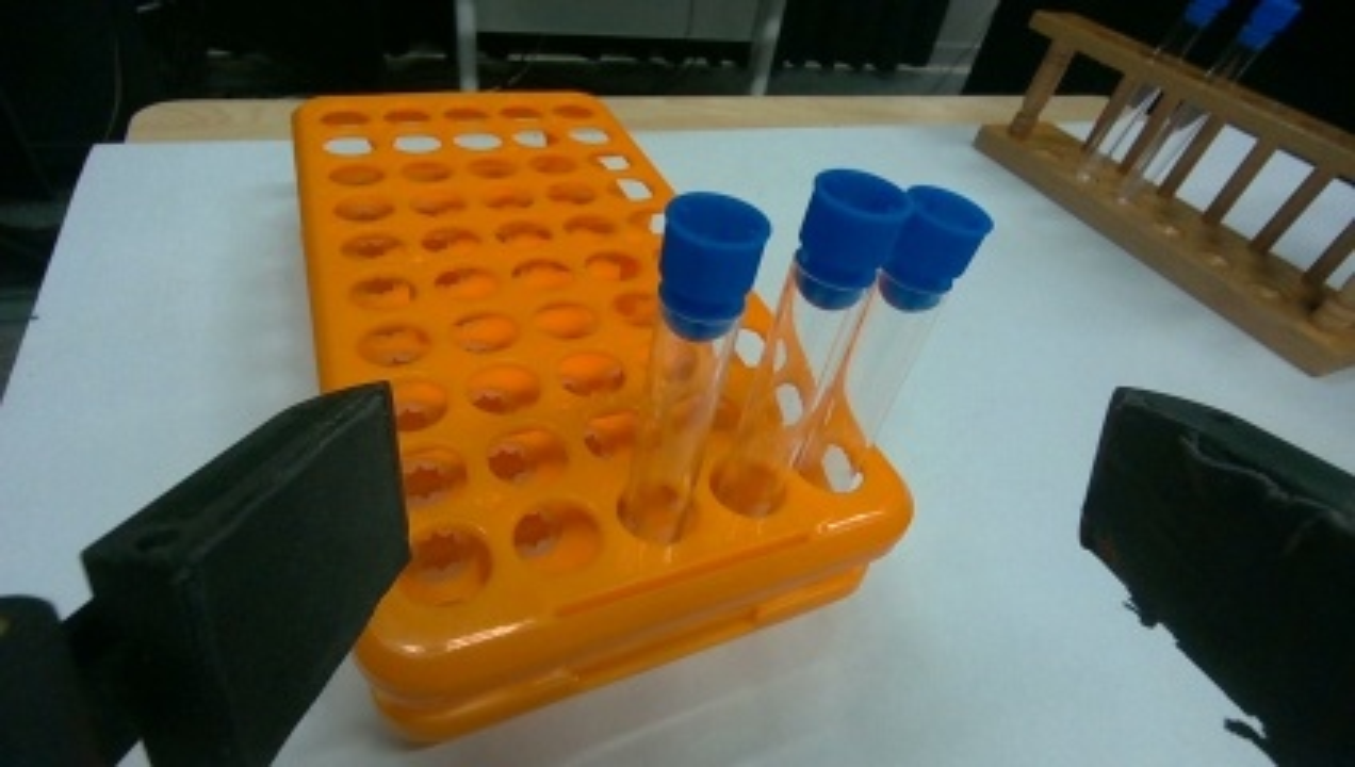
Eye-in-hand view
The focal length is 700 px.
**Can I get the width of the blue cap @ (717, 231)?**
Approx. 0.6 inches.

**Depth estimate for the orange rack @ (487, 196), please.**
Approx. 9.4 inches.

**How long is the blue cap @ (717, 231) from one end to the other?**
Approx. 0.9 inches.

